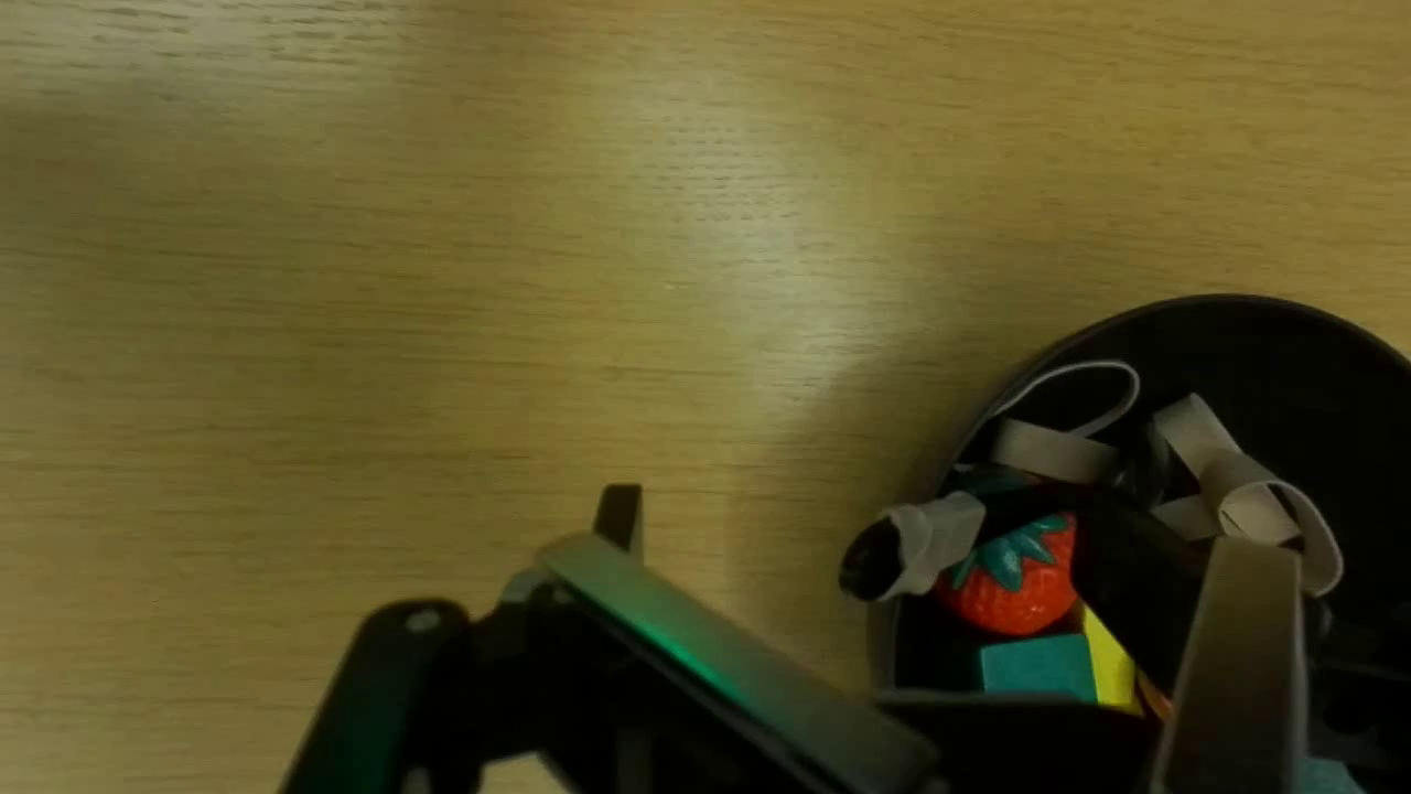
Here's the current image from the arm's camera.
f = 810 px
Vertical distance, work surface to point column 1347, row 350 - 6.2 cm
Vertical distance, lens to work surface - 23.6 cm
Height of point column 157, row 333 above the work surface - 0.0 cm
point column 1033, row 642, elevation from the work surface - 3.7 cm
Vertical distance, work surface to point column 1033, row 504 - 4.0 cm
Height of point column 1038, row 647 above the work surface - 3.7 cm
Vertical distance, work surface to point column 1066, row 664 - 3.7 cm
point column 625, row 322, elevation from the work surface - 0.0 cm
